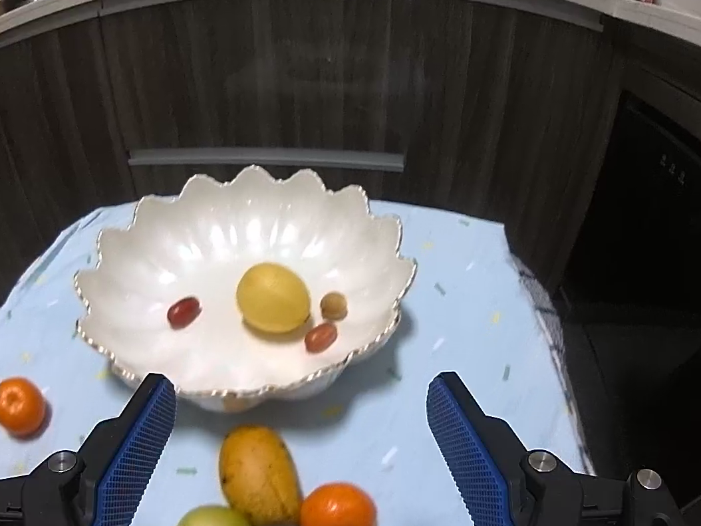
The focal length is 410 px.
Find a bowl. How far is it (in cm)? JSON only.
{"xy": [193, 243], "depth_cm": 42.3}
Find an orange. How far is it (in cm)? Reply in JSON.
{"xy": [336, 517], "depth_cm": 19.3}
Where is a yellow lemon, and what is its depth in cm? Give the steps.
Location: (270, 294)
Edges: (236, 297), (309, 297)
Size in pixels = 309 − 236 = 73 px
True size ≈ 5.8 cm
Depth = focal length × true size ÷ size in pixels = 410 × 5.8 ÷ 73 = 32.6 cm
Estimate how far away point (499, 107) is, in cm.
63.5
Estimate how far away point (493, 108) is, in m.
0.64
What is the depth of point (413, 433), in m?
0.27
